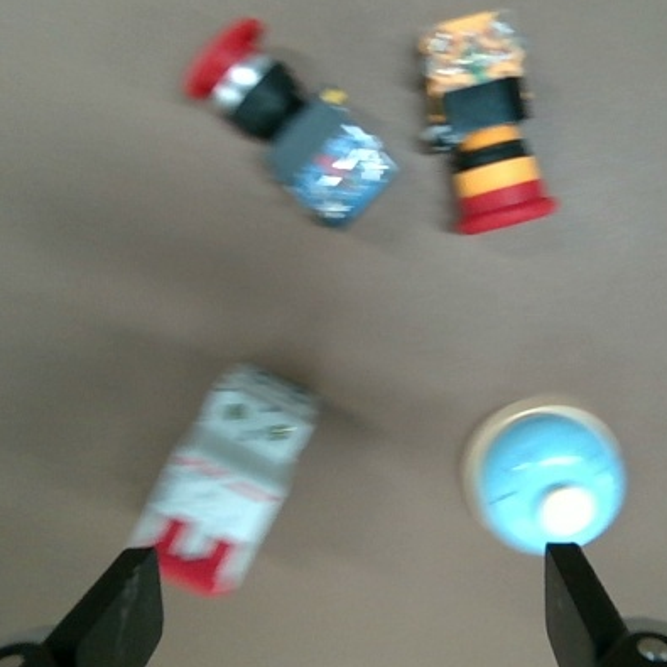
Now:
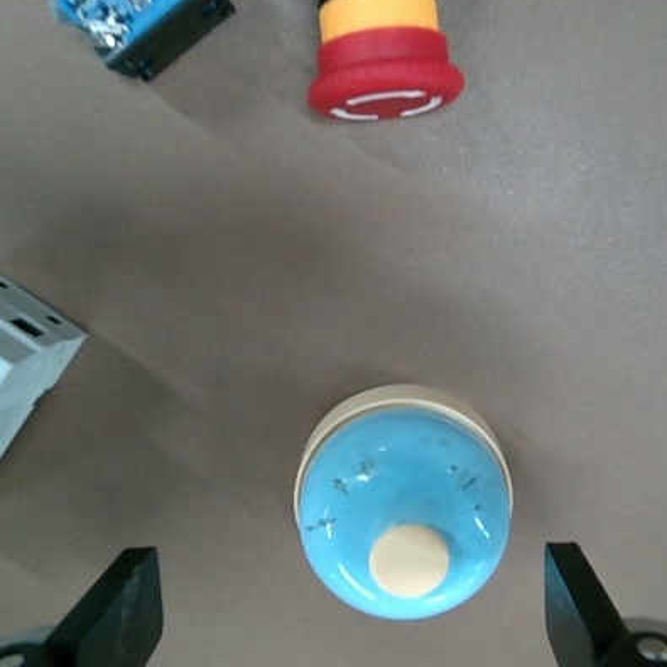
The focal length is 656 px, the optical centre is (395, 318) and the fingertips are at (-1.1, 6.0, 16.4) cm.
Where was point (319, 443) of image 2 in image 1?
[485, 446]
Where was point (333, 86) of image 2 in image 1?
[475, 226]
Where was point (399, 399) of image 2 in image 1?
[534, 408]
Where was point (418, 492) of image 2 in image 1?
[562, 467]
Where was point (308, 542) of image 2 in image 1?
[491, 512]
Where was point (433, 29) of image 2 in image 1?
[535, 179]
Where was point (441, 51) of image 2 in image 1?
[541, 190]
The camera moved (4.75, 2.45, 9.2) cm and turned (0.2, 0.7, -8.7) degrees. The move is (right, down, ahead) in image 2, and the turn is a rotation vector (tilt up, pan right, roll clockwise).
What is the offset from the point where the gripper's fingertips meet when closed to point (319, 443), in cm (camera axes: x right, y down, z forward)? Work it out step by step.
Match in image 1: (485, 446)
Lens distortion: small
Corrected for the turn = (485, 446) rotated by (-0.2, -0.7, 8.7) degrees = (456, 460)
Parallax in x = 456 − 319 = 137 px
Pixels from centre = 456 − 395 = 61 px
Depth = (focal length × move right − pixels from centre × move ahead) / parallax = (656 × 4.75 − 61 × 9.2) / 137 = (3116 − 561.2) / 137 = 2554.8 / 137 = 18.6 cm
Right of the camera = (x − centre x) × depth / focal length = (319 − 395) × 18.6 / 656 = -2.2 cm
Down from the camera = (y − centre y) × depth / focal length = (443 − 318) × 18.6 / 656 = 3.5 cm
From the fingertips = (right, down, depth) − fingertips = (-2.2, 3.5, 18.6) − (-1.1, 6.0, 16.4) = (-1.1, -2.5, 2.2) cm
Would closing now pinch that exact spot? no
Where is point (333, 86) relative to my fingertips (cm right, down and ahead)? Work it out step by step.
Match in image 1: (475, 226)
Lens distortion: small
Corrected for the turn = (475, 226) rotated by (-0.2, -0.7, 8.7) degrees = (480, 241)
Parallax in y = 241 − 86 = 155 px
Pixels from centre = 241 − 318 = -77 px
Depth = (focal length × move down − pixels from centre × move ahead) / parallax = (656 × 2.45 − (-77) × 9.2) / 155 = (1607.2 − (-708.4)) / 155 = 2315.6 / 155 = 14.9 cm
Right of the camera = (x − centre x) × depth / focal length = (333 − 395) × 14.9 / 656 = -1.4 cm
Down from the camera = (y − centre y) × depth / focal length = (86 − 318) × 14.9 / 656 = -5.3 cm
From the fingertips = (right, down, depth) − fingertips = (-1.4, -5.3, 14.9) − (-1.1, 6.0, 16.4) = (-0.3, -11.3, -1.5) cm
Would closing now pinch that exact spot? no
